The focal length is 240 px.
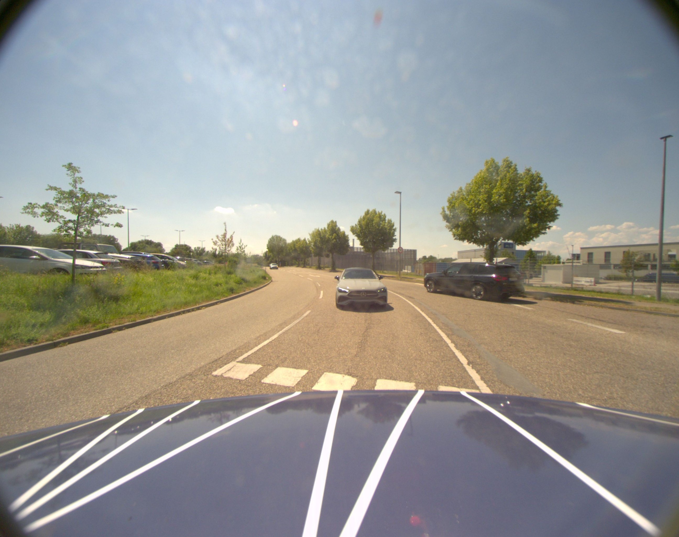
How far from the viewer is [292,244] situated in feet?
262

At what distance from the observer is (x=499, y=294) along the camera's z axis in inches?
377

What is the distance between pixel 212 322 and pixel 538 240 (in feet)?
47.3

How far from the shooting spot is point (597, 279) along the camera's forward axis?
124 feet

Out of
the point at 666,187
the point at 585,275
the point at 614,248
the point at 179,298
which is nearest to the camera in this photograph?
the point at 179,298

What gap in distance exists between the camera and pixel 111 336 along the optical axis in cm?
557

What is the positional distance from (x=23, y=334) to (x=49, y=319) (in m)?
0.98

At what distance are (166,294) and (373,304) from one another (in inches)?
313

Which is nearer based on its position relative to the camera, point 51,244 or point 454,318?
point 454,318

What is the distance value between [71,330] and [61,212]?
4.04 metres

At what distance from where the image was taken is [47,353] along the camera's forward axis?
452 cm

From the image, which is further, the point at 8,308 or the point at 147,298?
the point at 147,298

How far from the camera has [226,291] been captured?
11.7 meters

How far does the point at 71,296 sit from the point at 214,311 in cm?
378

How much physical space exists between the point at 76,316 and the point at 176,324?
81.3 inches

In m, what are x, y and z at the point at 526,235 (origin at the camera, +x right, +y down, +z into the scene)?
(8.95, -1.74, 11.52)

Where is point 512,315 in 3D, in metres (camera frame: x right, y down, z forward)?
(5.70, 1.47, 7.94)

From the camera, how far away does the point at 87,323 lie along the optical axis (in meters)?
5.78

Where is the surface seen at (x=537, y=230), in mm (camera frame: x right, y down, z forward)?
(9507, -1961, 11504)

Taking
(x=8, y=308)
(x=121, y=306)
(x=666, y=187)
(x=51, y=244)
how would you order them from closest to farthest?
(x=8, y=308) → (x=121, y=306) → (x=666, y=187) → (x=51, y=244)

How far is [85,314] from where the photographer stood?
6290 millimetres

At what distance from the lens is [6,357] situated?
419 centimetres

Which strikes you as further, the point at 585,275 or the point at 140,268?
the point at 585,275
